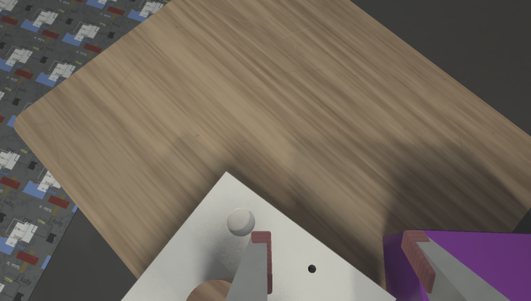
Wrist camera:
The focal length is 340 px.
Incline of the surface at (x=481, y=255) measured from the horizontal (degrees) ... 0°
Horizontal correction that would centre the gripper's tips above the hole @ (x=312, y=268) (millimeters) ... 13mm
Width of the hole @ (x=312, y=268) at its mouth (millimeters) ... 6mm
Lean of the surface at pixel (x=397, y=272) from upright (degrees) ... 0°
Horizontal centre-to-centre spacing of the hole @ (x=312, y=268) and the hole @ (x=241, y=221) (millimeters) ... 60mm
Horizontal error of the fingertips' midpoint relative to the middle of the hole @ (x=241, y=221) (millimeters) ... 51mm
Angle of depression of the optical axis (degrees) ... 72°
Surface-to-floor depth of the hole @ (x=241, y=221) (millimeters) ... 4mm
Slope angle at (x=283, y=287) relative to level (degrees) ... 0°
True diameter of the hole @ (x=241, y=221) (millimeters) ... 21mm
